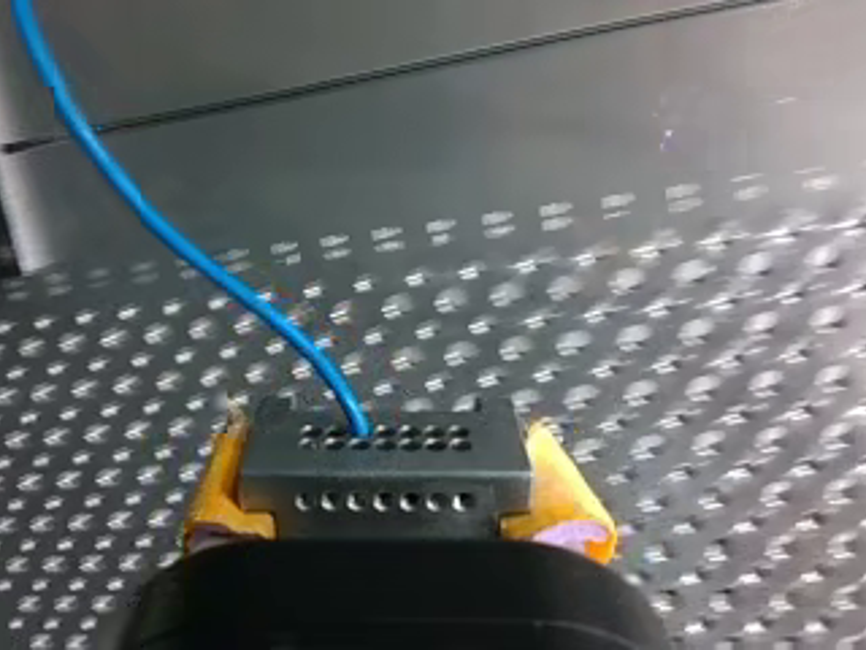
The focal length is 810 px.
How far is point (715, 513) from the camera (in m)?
0.287
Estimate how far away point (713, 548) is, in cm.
29.3
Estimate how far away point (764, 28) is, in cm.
24.5
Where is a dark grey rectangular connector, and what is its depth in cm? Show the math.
Pixel: (428, 480)
Opposite edges: (242, 467), (529, 471)
Span in the image = sqrt((529 - 242)^2 + (471 - 467)^2) = 287 px
True span: about 4.0 cm
Distance from the camera = focal length * true span / span in the image = 810 * 4.0 / 287 = 11.3 cm
